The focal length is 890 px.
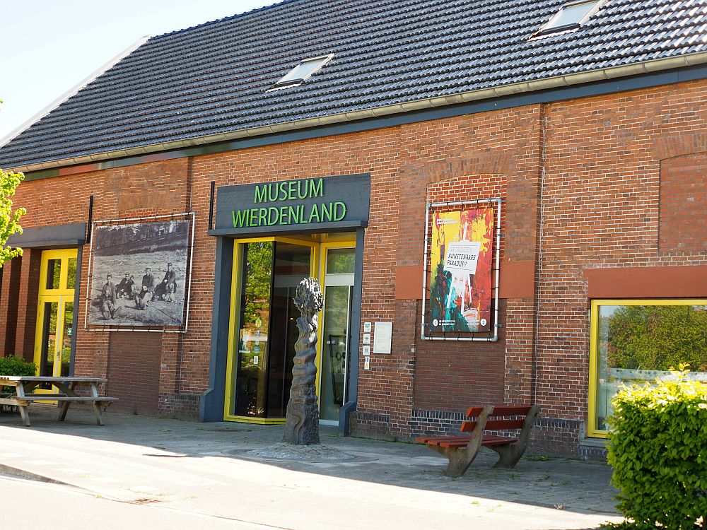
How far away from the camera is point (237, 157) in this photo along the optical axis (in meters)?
16.9

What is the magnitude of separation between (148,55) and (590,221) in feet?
47.8

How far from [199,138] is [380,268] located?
4.84 metres

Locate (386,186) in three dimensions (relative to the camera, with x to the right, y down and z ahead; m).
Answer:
(0.54, -1.29, 14.64)

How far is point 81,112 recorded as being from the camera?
71.0 ft

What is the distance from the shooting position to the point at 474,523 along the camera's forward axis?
722cm

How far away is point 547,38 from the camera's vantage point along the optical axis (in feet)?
45.4

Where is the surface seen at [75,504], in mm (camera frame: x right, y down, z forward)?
(-2369, 2038, 7551)

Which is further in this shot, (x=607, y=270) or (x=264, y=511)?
(x=607, y=270)

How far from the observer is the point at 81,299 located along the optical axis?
1906 cm

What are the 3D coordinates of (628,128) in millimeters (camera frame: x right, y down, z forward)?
(3767, -1872, 12133)

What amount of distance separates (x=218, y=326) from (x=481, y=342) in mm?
5606

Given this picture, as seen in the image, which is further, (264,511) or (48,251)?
(48,251)

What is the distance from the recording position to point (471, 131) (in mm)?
13656

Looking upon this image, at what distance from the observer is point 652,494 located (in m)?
6.43

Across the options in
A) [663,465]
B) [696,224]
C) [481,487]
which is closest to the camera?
[663,465]

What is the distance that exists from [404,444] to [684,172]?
221 inches

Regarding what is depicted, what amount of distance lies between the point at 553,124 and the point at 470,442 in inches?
207

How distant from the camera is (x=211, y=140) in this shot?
55.5 ft

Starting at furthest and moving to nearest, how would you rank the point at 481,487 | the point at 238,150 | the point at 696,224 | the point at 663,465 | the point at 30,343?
1. the point at 30,343
2. the point at 238,150
3. the point at 696,224
4. the point at 481,487
5. the point at 663,465

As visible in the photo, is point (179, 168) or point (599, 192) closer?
point (599, 192)

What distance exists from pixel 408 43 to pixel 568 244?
574 centimetres

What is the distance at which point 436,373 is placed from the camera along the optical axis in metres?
13.6
